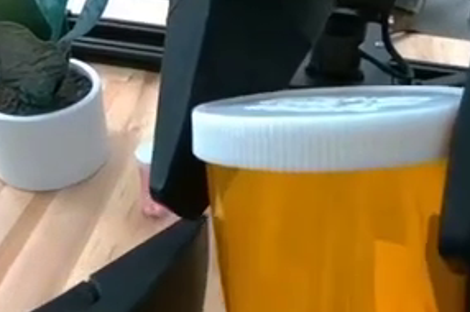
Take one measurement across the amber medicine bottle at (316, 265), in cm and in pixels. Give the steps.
Actual size ≈ 3.5 cm
Endpoints: (219, 268), (444, 262)
Size in the image = √((444 - 219)² + (268 - 262)²) = 225 px
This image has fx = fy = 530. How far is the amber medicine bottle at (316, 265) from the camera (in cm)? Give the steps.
Distance from the camera = focal length · actual size / size in the image = 530 · 3.5 / 225 = 8.2 cm
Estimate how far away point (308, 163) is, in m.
0.071
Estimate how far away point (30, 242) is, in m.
0.404
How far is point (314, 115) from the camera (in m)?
0.072
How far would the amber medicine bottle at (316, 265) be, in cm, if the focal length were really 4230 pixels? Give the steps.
Distance from the camera = focal length · actual size / size in the image = 4230 · 3.5 / 225 = 65.8 cm
